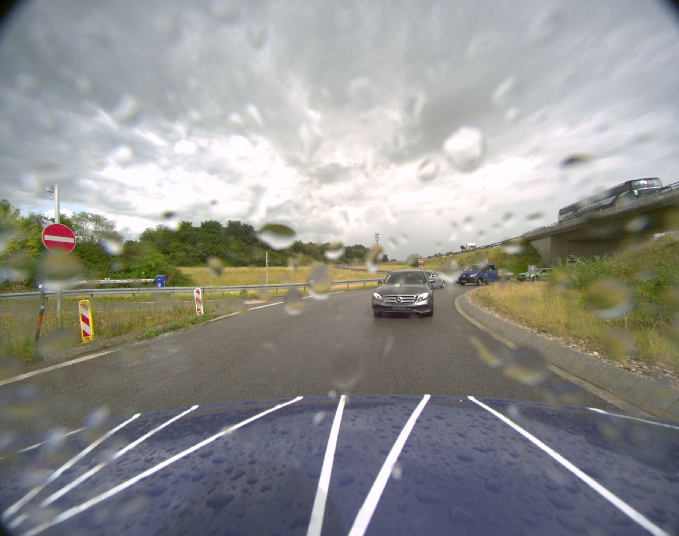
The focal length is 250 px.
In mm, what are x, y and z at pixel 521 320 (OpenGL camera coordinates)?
(4631, -1331, -6193)

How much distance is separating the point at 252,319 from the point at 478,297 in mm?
9773

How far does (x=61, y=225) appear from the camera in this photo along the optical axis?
23.3 meters

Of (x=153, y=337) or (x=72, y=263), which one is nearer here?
(x=153, y=337)

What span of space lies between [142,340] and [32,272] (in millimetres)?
25492

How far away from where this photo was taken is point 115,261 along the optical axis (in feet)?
84.5

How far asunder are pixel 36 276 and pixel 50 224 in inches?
217

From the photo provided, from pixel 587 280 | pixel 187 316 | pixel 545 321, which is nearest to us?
pixel 545 321

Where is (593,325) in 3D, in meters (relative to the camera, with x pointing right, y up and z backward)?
(6.37, -1.45, -6.06)

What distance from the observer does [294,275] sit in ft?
163

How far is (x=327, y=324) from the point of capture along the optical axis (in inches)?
294

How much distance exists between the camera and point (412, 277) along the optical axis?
9.18 metres

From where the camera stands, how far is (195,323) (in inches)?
312

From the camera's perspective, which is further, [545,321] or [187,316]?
[187,316]

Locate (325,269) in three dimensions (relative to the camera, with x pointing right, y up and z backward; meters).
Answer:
(-3.76, -0.61, -67.98)

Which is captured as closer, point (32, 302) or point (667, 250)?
point (667, 250)

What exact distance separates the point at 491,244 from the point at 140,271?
238 feet

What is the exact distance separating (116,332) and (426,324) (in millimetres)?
8209

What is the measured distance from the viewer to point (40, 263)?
22674 mm

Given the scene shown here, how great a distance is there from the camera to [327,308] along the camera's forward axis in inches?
416

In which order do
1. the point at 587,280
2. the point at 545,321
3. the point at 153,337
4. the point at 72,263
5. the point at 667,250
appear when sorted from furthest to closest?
the point at 72,263
the point at 667,250
the point at 587,280
the point at 153,337
the point at 545,321

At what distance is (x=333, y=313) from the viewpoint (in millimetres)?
9425

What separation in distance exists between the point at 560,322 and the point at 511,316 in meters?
1.00
